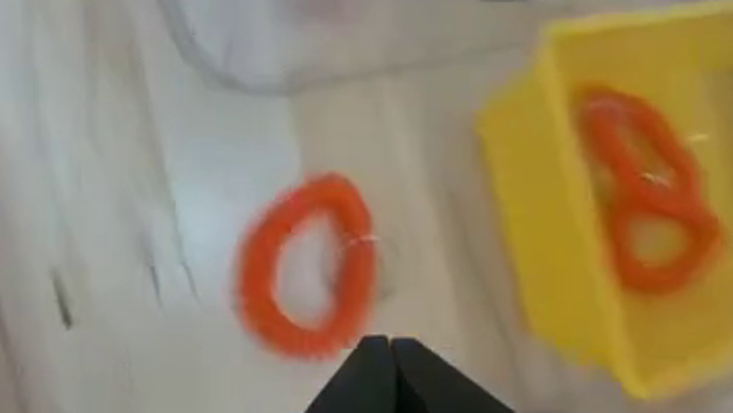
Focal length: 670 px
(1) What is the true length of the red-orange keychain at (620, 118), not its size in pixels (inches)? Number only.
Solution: 3.0
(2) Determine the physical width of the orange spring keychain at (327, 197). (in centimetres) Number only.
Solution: 4.3
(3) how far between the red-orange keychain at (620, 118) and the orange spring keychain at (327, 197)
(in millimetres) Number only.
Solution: 121
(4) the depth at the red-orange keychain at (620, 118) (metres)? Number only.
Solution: 0.253
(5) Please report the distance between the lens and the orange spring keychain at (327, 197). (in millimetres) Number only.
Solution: 217
